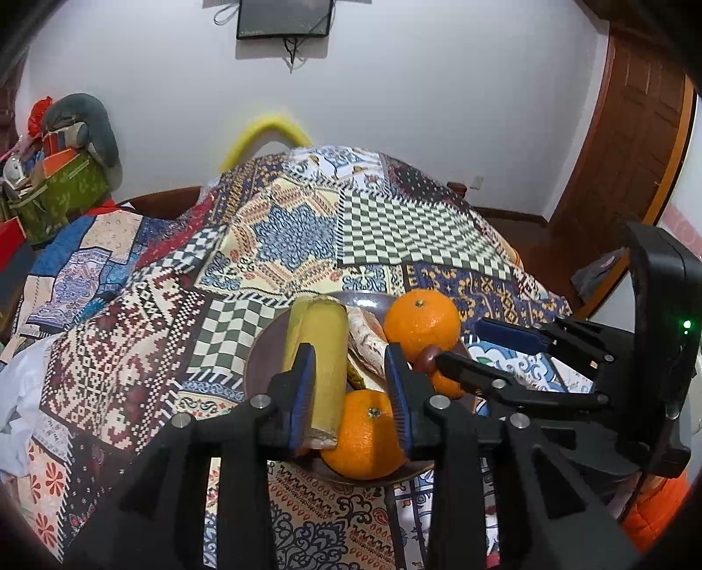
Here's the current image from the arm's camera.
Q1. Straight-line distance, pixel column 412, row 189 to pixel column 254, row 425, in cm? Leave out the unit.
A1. 51.9

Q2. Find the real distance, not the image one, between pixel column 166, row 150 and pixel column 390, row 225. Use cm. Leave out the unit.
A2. 130.7

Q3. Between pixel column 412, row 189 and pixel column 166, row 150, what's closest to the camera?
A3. pixel column 412, row 189

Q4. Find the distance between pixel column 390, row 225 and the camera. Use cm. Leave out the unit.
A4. 41.7

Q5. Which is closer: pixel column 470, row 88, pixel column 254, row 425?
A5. pixel column 254, row 425

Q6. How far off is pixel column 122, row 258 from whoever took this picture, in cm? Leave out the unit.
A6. 53.3

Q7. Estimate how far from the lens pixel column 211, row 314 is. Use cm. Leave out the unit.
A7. 24.7

